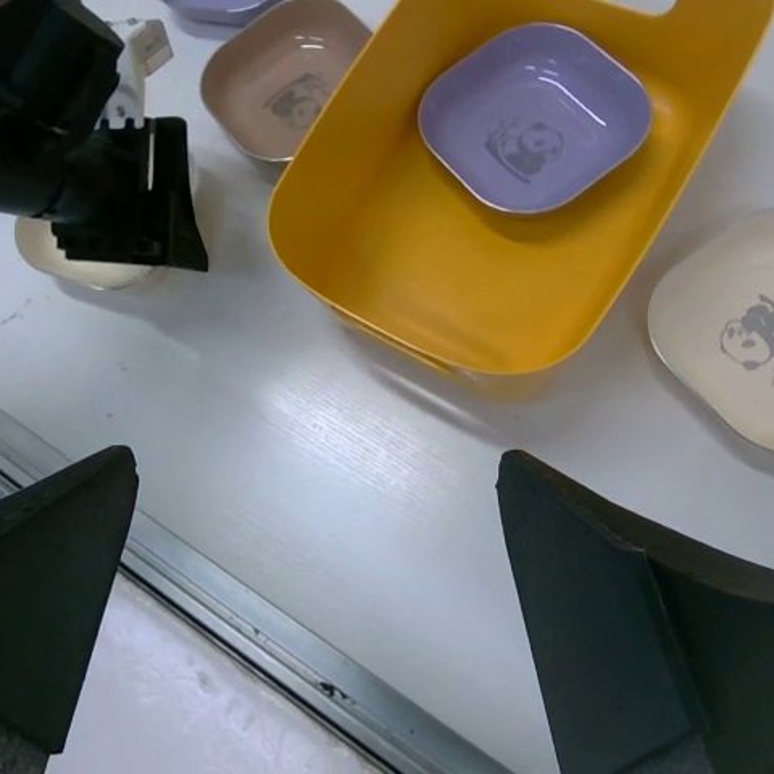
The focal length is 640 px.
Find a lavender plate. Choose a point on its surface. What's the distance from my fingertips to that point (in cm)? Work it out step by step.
Where the fingertips would meet: pixel (313, 463), depth ≈ 14.9 cm
Lavender plate: pixel (537, 113), depth ≈ 47.6 cm
Forward = object depth - fingertip depth = 47.6 - 14.9 = 32.7 cm
Right of the fingertips ≈ 15.7 cm
Down from the fingertips ≈ -22.2 cm
Total distance = √(forward² + right² + down²) = √(32.7² + 15.7² + (-22.2)²) = 42.5 cm
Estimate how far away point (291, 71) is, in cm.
55.5
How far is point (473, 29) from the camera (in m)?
0.48
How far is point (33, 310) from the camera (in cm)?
54.2
